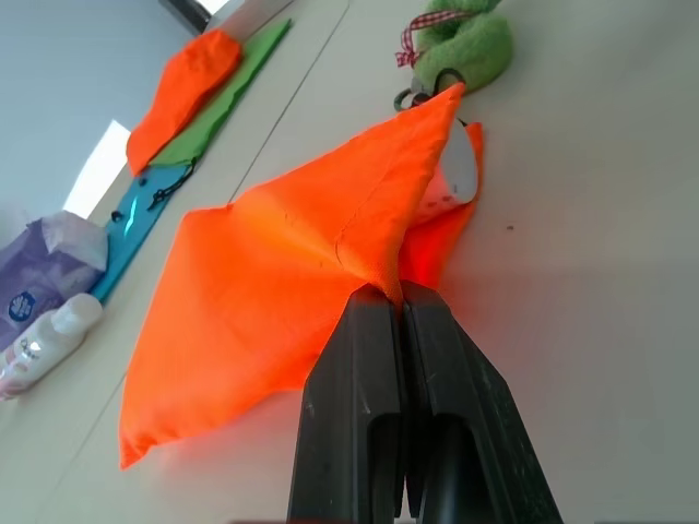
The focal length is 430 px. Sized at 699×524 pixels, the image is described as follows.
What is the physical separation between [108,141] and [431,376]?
881 mm

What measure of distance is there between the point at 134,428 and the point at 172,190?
27.9 centimetres

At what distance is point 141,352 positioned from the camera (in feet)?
0.70

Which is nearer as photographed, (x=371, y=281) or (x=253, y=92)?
(x=371, y=281)

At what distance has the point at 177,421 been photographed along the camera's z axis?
18.5 cm

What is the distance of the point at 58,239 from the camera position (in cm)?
40.1

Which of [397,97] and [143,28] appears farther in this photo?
[143,28]

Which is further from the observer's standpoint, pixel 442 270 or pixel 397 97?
pixel 397 97

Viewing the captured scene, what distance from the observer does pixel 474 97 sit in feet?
0.66

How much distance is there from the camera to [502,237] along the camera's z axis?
5.92 inches

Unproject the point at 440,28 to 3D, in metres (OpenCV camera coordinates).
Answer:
(0.044, -0.113, 0.206)

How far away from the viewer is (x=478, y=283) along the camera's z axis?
0.15m

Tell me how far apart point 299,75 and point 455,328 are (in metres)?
0.34

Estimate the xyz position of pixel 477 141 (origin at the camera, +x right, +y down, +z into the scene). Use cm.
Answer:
(5.4, -5.1, 18.1)

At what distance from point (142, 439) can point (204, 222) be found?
0.11m

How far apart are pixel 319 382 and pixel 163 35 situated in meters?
0.98

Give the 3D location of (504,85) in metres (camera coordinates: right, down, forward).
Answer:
(0.068, -0.079, 0.190)

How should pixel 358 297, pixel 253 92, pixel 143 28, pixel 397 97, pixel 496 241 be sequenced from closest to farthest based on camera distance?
pixel 358 297
pixel 496 241
pixel 397 97
pixel 253 92
pixel 143 28

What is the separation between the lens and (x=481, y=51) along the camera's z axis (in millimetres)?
187

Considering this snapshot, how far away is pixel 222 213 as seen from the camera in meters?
0.24

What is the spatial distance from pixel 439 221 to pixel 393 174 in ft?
0.14

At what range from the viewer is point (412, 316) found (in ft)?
0.25

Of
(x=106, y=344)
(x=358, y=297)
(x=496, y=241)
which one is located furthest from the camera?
(x=106, y=344)
